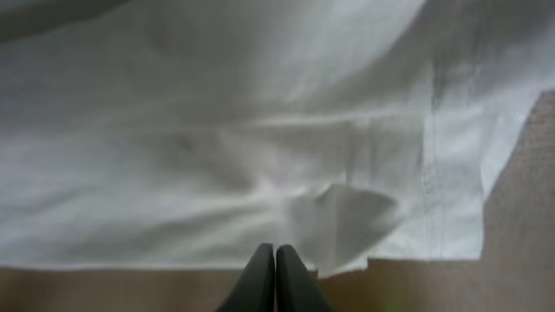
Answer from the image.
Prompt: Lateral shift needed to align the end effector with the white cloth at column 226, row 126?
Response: Best guess: 2 cm to the left.

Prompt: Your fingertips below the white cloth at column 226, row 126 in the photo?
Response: Yes.

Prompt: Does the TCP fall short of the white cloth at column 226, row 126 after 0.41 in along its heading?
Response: Yes.

